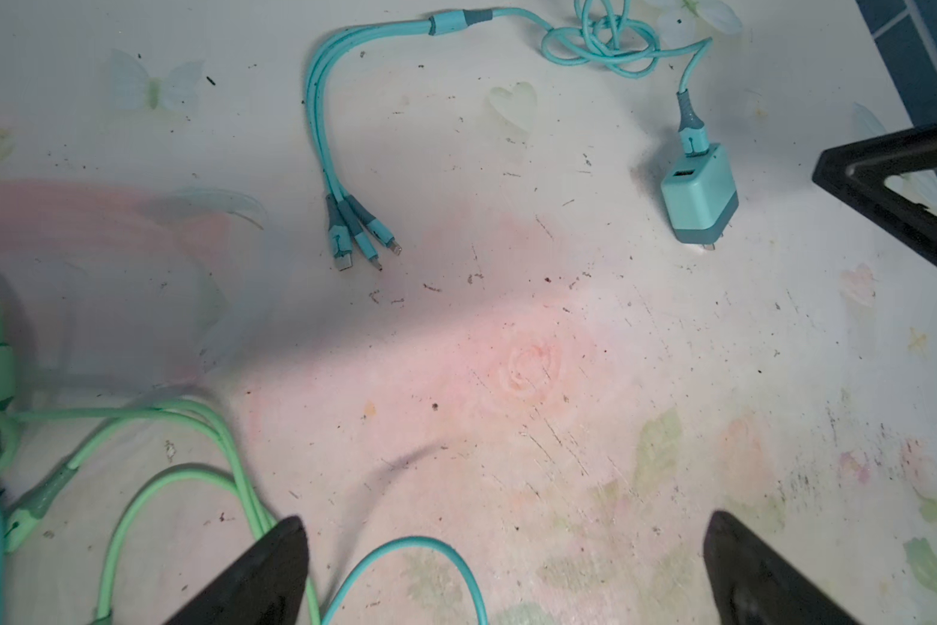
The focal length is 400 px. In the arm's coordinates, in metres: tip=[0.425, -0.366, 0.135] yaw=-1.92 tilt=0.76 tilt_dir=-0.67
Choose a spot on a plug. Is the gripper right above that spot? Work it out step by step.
Plug: pixel (700, 201)
Where the gripper would land: (431, 464)
Error right in the picture ≈ 0.150 m
Error up in the picture ≈ 0.138 m
Picture right, in the arm's axes = (cos(yaw), sin(yaw)) = (cos(-1.92), sin(-1.92)) = (-0.342, -0.940)
Picture up, in the arm's axes = (-sin(yaw), cos(yaw)) = (0.940, -0.342)
Move = error right × picture right + error up × picture up = 0.150 × (-0.342, -0.940) + 0.138 × (0.940, -0.342) = (0.078, -0.188) m
New position = tip + move = (0.425, -0.366) + (0.078, -0.188) = (0.503, -0.554) m
Length of the move = √(0.078² + (-0.188)²) = 0.204 m
Lined up (within 0.02 m)? 0.204 ≥ 0.02, so no
